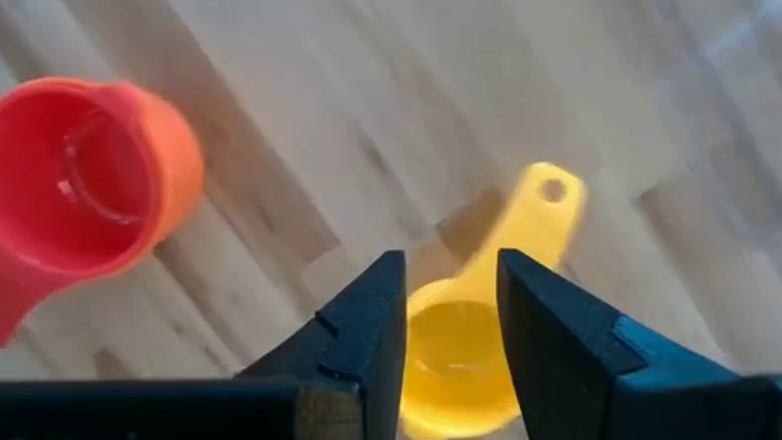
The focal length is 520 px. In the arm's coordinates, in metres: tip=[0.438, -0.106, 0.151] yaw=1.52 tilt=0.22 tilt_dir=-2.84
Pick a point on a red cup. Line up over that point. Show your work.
Red cup: pixel (71, 197)
Where the gripper would land: (453, 173)
Gap right in the picture ≈ -0.188 m
Gap up in the picture ≈ -0.013 m
Picture right, in the arm's axes = (cos(yaw), sin(yaw)) = (cos(1.52), sin(1.52)) = (0.051, 0.999)
Picture up, in the arm's axes = (-sin(yaw), cos(yaw)) = (-0.999, 0.051)
Move = gap right × picture right + gap up × picture up = -0.188 × (0.051, 0.999) + (-0.013) × (-0.999, 0.051) = (0.003, -0.188) m
Target = tip + move = (0.438, -0.106) + (0.003, -0.188) = (0.441, -0.294) m
Length of the move = √(0.003² + (-0.188)²) = 0.188 m
Lined up to begin with (within 0.02 m)? 0.188 ≥ 0.02, so no
